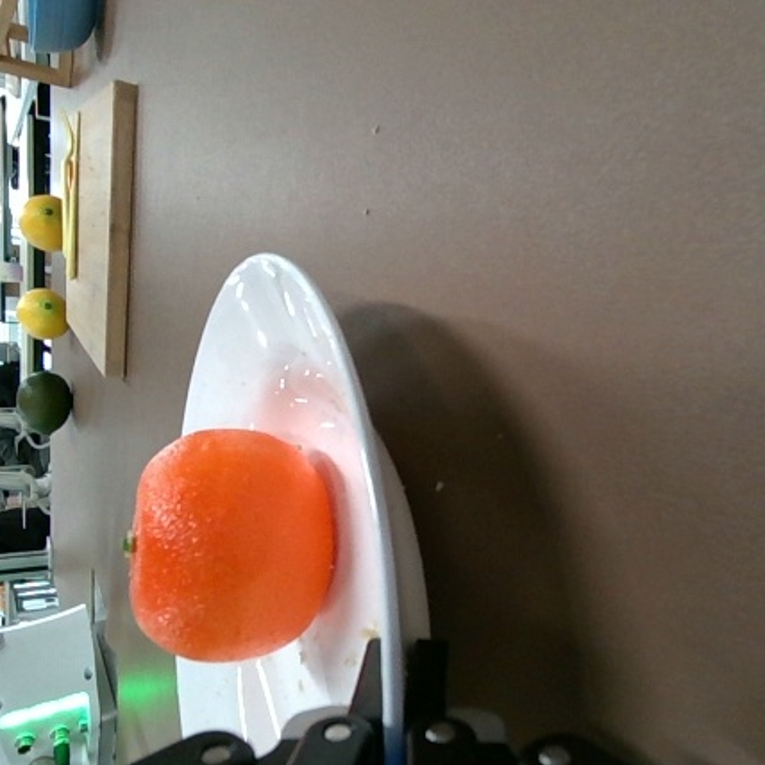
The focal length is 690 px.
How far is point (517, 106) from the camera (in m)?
0.161
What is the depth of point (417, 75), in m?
0.198
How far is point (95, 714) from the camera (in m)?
0.675
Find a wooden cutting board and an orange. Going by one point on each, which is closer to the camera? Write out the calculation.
Wooden cutting board: at (97, 294), depth: about 63.0 cm
Orange: at (231, 535), depth: about 18.5 cm
Depths: 18.5 < 63.0
Closer: orange
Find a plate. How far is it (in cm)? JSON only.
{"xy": [276, 374], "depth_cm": 23.1}
